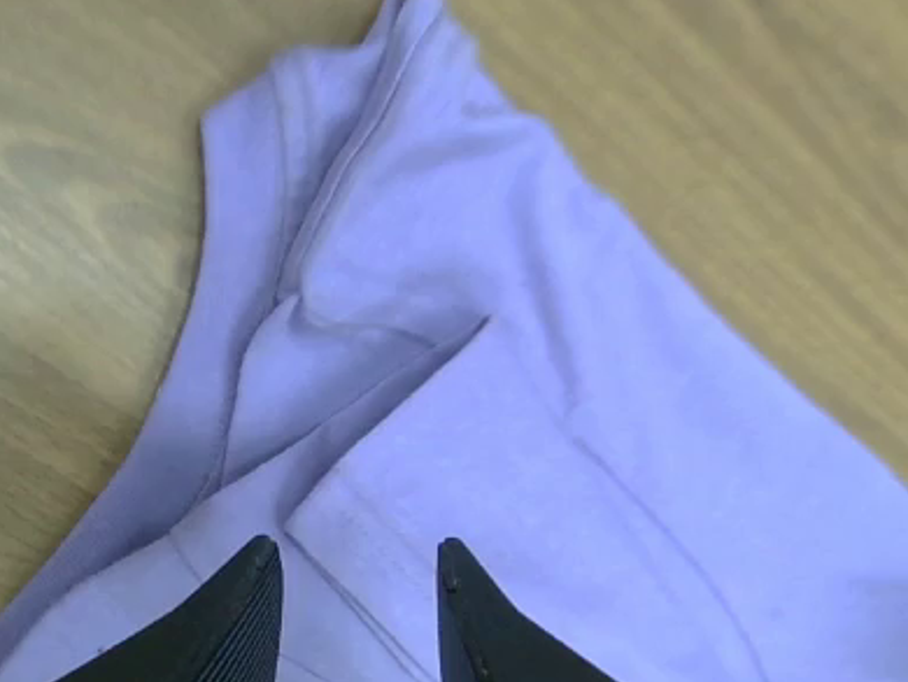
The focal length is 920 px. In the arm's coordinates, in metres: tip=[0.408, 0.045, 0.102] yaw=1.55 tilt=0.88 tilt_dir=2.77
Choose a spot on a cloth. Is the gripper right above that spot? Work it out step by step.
Cloth: pixel (441, 343)
Where the gripper would land: (248, 507)
Offset right in the picture ≈ 0.051 m
Offset up in the picture ≈ 0.039 m
Picture right, in the arm's axes = (cos(yaw), sin(yaw)) = (cos(1.55), sin(1.55)) = (0.021, 1.000)
Picture up, in the arm's axes = (-sin(yaw), cos(yaw)) = (-1.000, 0.021)
Move = offset right × picture right + offset up × picture up = 0.051 × (0.021, 1.000) + 0.039 × (-1.000, 0.021) = (-0.038, 0.052) m
New position = tip + move = (0.408, 0.045) + (-0.038, 0.052) = (0.370, 0.097) m
Length of the move = √((-0.038)² + 0.052²) = 0.064 m
Lined up (within 0.02 m)? 0.064 ≥ 0.02, so no
